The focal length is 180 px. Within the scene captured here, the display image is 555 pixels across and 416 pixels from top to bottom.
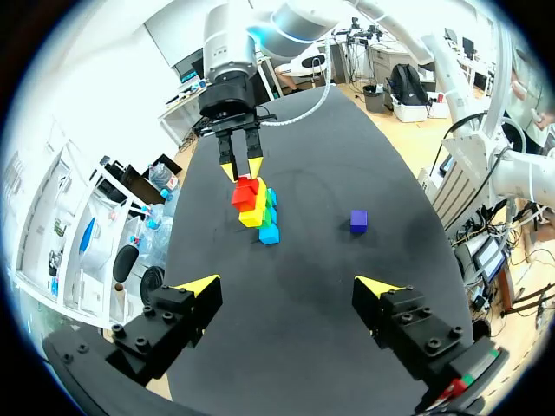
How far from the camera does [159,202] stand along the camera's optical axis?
5.567ft

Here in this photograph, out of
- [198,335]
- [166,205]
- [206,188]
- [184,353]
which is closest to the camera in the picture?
[198,335]

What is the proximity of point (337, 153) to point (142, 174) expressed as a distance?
2.303 meters

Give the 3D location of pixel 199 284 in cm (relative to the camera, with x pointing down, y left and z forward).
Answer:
(3.9, 4.6, 8.4)

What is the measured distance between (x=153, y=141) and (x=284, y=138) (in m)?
2.645

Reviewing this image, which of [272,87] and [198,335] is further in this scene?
[272,87]

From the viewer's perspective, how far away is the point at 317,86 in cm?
208.5

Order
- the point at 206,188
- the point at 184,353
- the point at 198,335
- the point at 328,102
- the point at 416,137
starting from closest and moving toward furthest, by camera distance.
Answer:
the point at 198,335 → the point at 184,353 → the point at 206,188 → the point at 328,102 → the point at 416,137

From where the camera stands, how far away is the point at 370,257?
0.292 meters

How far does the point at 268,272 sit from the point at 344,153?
338 millimetres

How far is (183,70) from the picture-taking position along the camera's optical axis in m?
2.170

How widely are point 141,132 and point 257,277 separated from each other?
9.188ft

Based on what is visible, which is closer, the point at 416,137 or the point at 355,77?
the point at 416,137

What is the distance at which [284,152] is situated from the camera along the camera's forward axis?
502 mm

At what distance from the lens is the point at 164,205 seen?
49.84 inches

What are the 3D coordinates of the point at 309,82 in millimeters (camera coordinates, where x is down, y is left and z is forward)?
(-2000, -357, 2295)

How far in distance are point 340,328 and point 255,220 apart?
0.769 feet

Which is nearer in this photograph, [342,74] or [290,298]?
[290,298]

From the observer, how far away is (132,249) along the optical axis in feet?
2.794

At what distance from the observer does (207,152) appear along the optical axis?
655 mm

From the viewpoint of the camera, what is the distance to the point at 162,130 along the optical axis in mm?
2230

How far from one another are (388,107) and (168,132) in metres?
3.219

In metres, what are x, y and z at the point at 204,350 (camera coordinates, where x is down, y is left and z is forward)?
(0.297, 0.175, 0.277)
